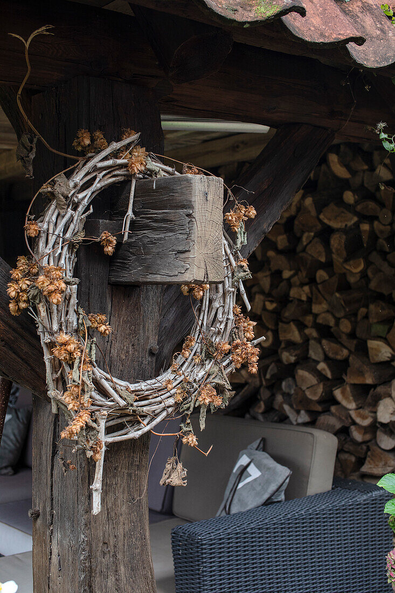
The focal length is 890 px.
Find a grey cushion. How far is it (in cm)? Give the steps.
Location: (227, 450)
Edge pixels: (175, 488), (336, 445)
Size in the image = sqrt((336 - 175)**2 + (488 - 445)**2) = 167 px
True size ~ 54.7 cm
Distance from the camera = focal length * true size / size in the image = 890 * 54.7 / 167 = 291.5 cm
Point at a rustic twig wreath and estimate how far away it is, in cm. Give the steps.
Location: (73, 325)
Edge pixels: (78, 132), (171, 482)
Size in the image = sqrt((171 - 78)**2 + (482 - 132)**2) = 362 px
True size ~ 68.7 cm
Distance from the camera = focal length * true size / size in the image = 890 * 68.7 / 362 = 168.9 cm
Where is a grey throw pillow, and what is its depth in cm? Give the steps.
Location: (254, 481)
Edge pixels: (220, 516), (273, 460)
Size in the image = sqrt((273 - 220)**2 + (516 - 460)**2) = 77 px
True size ~ 23.1 cm
Distance from the camera = focal length * true size / size in the image = 890 * 23.1 / 77 = 267.0 cm
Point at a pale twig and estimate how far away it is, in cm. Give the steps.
Location: (99, 466)
Edge pixels: (95, 514), (102, 409)
Size in the image = sqrt((102 - 95)**2 + (514 - 409)**2) = 105 px
True size ~ 19.1 cm
Distance from the camera = focal length * true size / size in the image = 890 * 19.1 / 105 = 161.9 cm
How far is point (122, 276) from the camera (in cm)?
176.7
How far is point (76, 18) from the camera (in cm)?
176.8
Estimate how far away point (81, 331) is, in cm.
165.6
